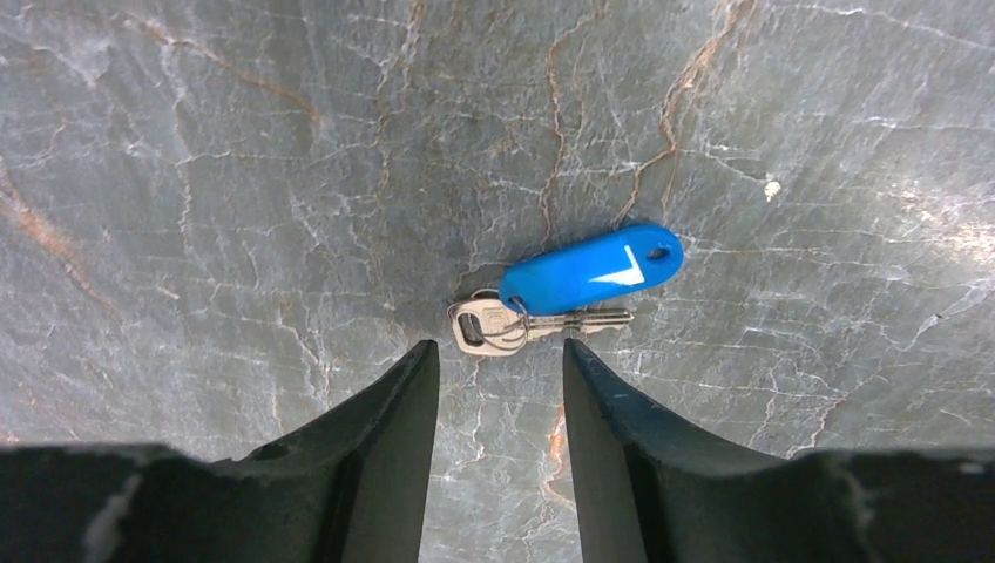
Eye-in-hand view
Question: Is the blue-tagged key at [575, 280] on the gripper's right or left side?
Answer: right

